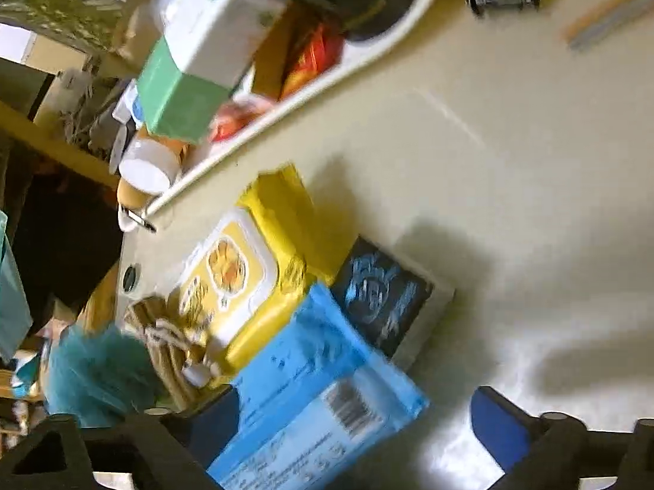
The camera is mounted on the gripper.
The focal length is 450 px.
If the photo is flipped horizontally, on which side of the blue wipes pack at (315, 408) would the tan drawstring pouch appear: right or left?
right
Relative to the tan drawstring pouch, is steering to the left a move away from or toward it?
toward
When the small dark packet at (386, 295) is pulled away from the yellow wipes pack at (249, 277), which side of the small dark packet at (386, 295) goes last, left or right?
left
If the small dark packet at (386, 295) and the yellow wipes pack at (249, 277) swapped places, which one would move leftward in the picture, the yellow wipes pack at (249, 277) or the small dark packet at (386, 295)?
the small dark packet
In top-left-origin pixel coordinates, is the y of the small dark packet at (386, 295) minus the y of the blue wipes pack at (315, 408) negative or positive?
negative
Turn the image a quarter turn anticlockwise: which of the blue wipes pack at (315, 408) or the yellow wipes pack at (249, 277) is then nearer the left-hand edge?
the yellow wipes pack
